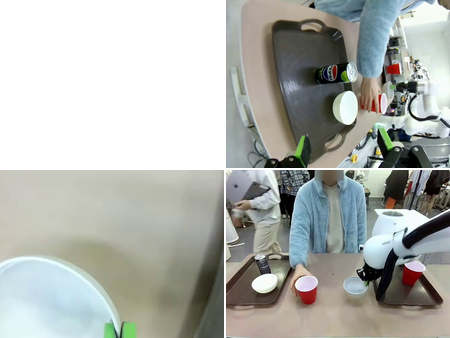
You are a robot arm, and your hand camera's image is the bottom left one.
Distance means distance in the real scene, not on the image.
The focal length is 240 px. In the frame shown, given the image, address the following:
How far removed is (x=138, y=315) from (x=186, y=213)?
0.109 meters

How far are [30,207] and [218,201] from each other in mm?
177

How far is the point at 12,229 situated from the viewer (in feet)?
0.785

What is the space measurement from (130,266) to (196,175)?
0.341 feet

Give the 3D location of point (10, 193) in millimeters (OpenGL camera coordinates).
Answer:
(-104, 63, -231)

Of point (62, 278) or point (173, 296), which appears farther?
point (173, 296)

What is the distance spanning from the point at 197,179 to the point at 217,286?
9.8 cm

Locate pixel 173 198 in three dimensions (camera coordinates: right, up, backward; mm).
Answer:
(54, 49, -208)

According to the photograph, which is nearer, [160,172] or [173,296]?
[160,172]

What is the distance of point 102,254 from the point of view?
229mm

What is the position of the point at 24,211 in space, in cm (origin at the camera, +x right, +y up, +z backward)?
(-8.7, 4.3, -23.3)

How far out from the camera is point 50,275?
16.9cm

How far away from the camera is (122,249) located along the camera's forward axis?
225mm

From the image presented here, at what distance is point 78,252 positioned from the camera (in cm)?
23.3

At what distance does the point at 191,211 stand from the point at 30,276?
0.476ft

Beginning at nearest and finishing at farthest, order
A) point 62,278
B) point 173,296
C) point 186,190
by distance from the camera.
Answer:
point 62,278 < point 186,190 < point 173,296

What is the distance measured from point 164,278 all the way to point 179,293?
0.069 feet

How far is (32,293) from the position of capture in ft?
0.576

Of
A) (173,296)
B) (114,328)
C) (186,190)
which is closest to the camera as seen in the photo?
(114,328)

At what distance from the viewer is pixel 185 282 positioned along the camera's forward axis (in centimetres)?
22.3

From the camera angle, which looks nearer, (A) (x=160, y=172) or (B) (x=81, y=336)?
(B) (x=81, y=336)

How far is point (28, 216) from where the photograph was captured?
0.765ft

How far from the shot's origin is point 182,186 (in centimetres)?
20.5
